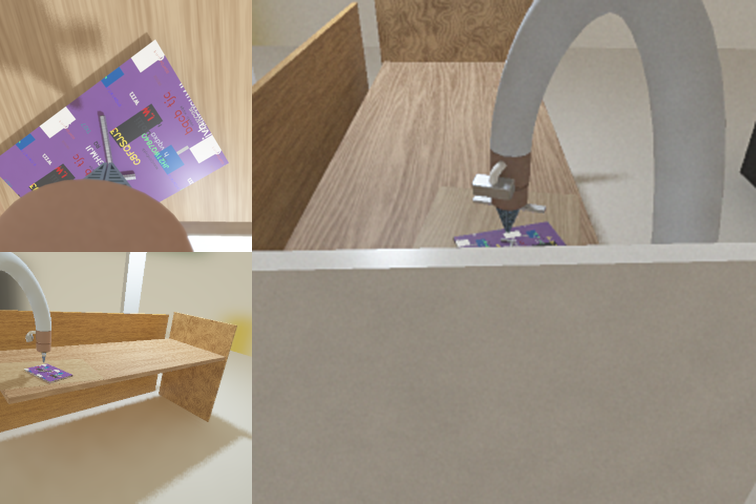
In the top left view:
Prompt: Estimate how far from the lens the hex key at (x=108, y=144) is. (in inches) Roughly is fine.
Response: Roughly 6 inches

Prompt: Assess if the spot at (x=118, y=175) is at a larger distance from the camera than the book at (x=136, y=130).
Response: Nope

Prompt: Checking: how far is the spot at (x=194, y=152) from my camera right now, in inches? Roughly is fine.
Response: Roughly 6 inches

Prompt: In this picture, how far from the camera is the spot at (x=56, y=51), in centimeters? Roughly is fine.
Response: Roughly 14 centimeters

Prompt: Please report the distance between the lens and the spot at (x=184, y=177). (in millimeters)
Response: Roughly 167 millimeters

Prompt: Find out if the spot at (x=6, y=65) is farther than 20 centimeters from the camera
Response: Nope

